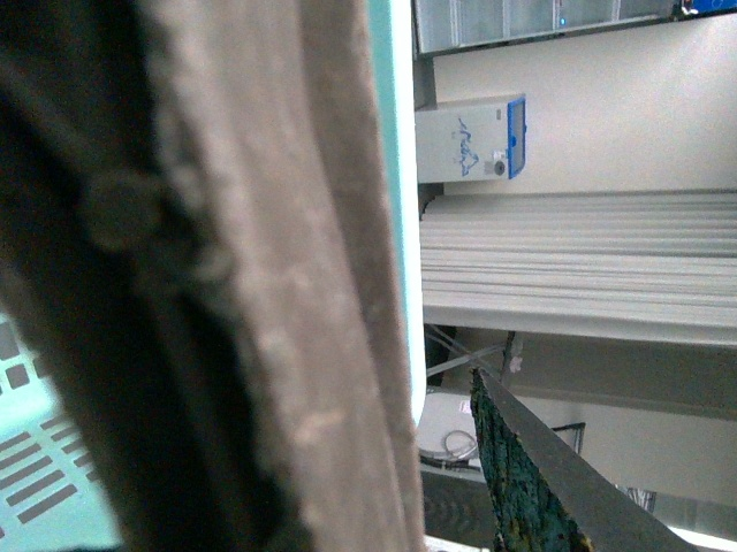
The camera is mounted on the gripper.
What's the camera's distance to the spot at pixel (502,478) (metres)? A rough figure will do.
~0.08m
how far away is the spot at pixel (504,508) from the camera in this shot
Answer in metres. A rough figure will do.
~0.08m
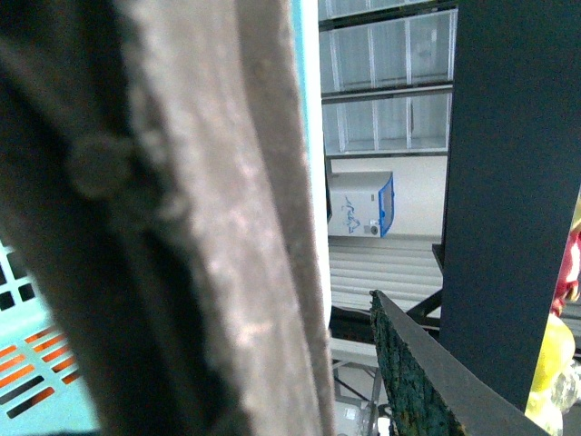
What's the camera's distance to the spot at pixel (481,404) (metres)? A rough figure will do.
~0.06m
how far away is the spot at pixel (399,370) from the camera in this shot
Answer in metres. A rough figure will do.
~0.08m
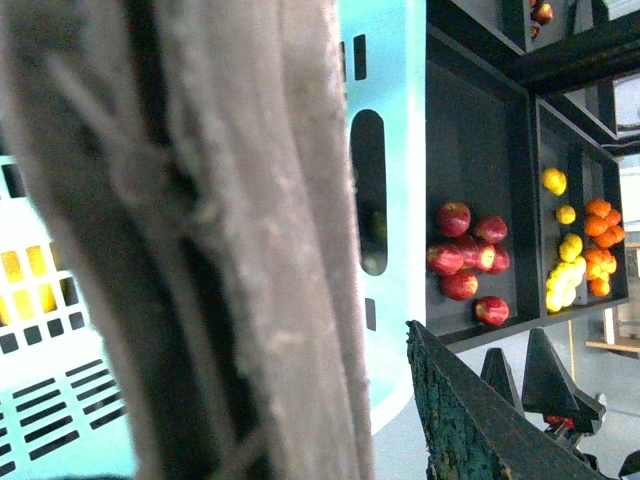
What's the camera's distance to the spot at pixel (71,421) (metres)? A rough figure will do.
~0.26m
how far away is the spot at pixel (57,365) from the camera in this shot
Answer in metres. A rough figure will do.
~0.27m
